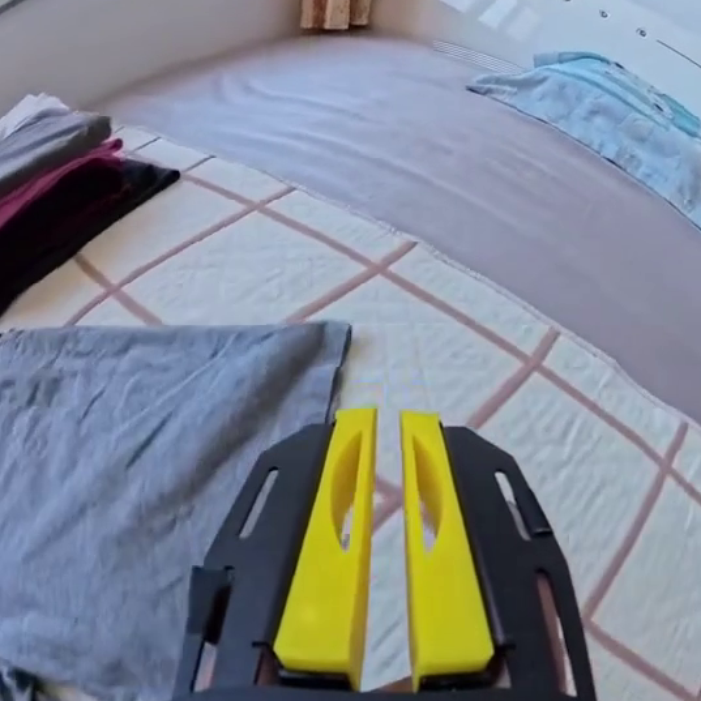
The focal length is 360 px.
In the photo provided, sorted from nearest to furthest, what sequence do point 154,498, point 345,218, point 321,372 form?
point 154,498
point 321,372
point 345,218

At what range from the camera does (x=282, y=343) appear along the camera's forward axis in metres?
0.304

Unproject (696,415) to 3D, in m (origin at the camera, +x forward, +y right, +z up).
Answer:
(0.294, 0.391, -0.043)

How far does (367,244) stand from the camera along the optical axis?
39.2 cm

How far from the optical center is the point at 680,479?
243mm

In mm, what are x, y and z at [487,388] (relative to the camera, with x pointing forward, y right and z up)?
(290, 114, -28)

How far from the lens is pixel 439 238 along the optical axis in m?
0.413

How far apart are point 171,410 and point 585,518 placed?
1.095 feet

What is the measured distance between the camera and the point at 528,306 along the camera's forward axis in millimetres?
357

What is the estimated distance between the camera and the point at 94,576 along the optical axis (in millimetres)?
181

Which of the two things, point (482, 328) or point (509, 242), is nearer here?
point (482, 328)

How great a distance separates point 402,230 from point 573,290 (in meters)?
0.209

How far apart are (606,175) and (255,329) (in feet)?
2.642

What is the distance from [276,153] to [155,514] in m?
0.513

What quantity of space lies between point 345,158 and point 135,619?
1.912 ft

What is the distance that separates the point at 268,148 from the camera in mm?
539

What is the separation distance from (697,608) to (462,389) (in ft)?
0.994

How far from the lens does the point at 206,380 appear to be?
0.282 m

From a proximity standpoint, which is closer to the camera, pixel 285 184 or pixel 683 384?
pixel 683 384

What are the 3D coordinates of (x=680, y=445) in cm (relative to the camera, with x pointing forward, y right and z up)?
(26.5, 33.4, -7.1)

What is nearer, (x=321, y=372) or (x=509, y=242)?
(x=321, y=372)

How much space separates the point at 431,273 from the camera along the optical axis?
37.1 cm

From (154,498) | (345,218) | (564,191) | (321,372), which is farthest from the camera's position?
(564,191)
